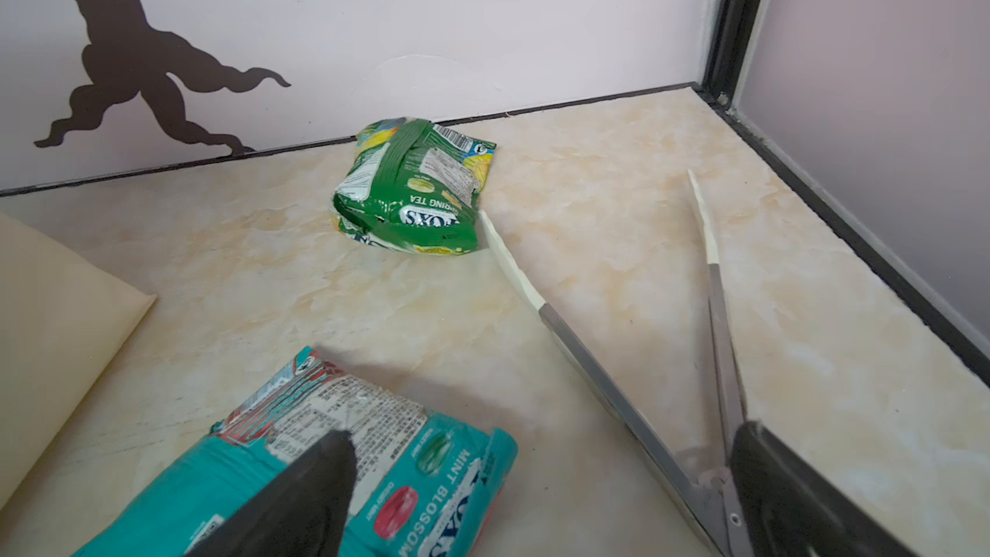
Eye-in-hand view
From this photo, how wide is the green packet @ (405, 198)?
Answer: 0.097 m.
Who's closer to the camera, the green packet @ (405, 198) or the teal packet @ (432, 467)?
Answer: The teal packet.
